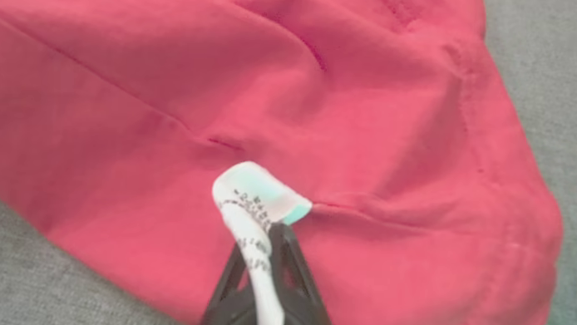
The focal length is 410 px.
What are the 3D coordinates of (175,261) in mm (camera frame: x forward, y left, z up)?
(104, 30, -26)

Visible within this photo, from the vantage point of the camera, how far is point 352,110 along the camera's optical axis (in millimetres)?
122

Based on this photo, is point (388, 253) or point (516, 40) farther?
point (516, 40)

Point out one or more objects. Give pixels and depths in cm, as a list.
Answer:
- white label (252,196): 10.3 cm

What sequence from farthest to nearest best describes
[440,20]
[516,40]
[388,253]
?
[516,40] → [440,20] → [388,253]

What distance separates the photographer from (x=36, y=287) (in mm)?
105

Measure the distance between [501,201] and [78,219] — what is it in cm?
11.5

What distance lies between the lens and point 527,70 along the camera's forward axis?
179 millimetres

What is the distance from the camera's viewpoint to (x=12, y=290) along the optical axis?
0.341ft

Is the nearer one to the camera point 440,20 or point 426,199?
point 426,199

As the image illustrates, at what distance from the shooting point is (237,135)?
0.115 m

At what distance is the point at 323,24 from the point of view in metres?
0.125

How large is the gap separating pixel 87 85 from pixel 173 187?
3.5 cm

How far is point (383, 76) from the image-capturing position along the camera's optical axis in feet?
0.407

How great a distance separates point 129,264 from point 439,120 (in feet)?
0.306

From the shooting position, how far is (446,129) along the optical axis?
0.390ft

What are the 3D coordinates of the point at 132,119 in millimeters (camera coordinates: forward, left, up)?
(113, 43, 12)
